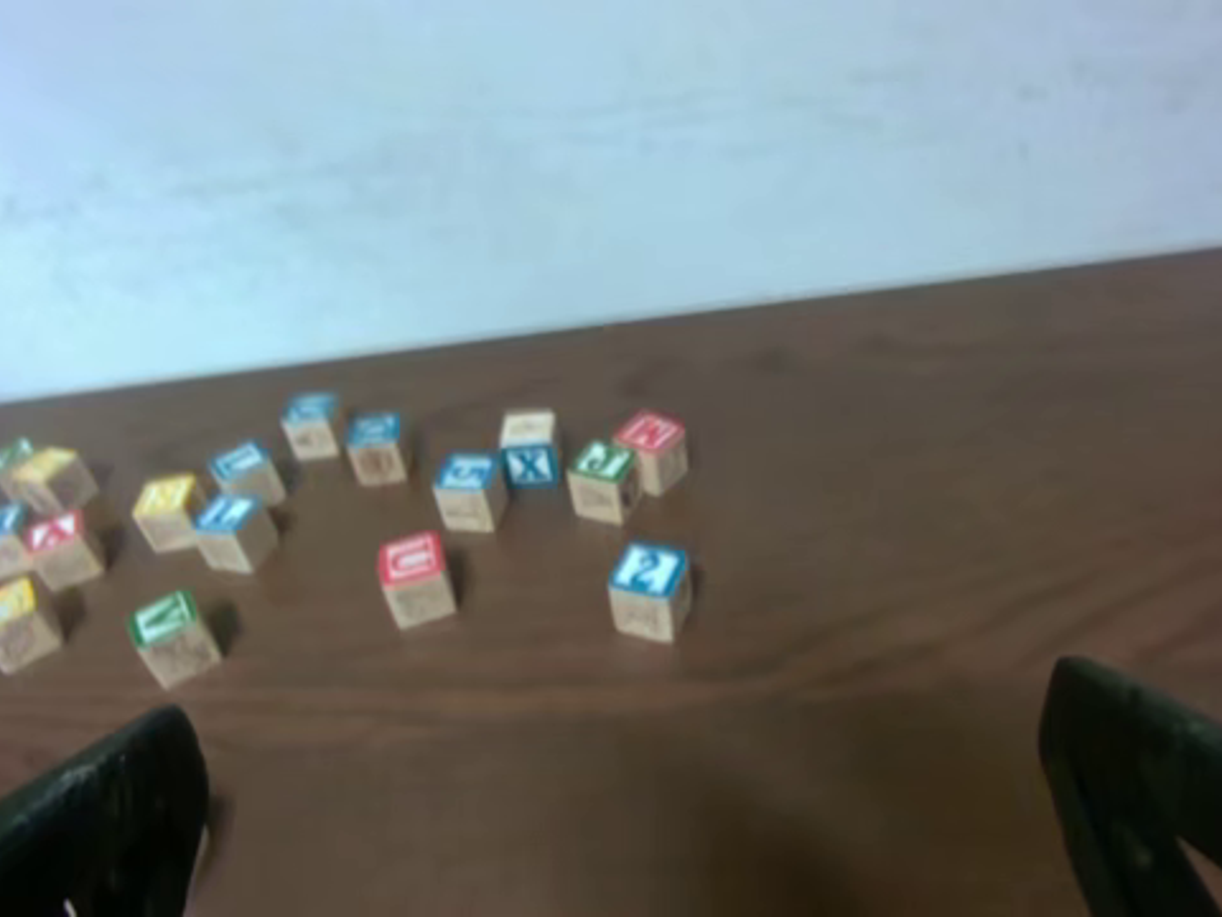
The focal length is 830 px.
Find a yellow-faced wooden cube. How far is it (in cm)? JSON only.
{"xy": [171, 505], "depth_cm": 46.8}
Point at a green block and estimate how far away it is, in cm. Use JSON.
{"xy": [164, 615], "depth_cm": 39.7}
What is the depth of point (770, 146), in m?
0.553
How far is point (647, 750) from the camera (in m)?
0.340
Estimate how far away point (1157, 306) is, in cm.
54.9
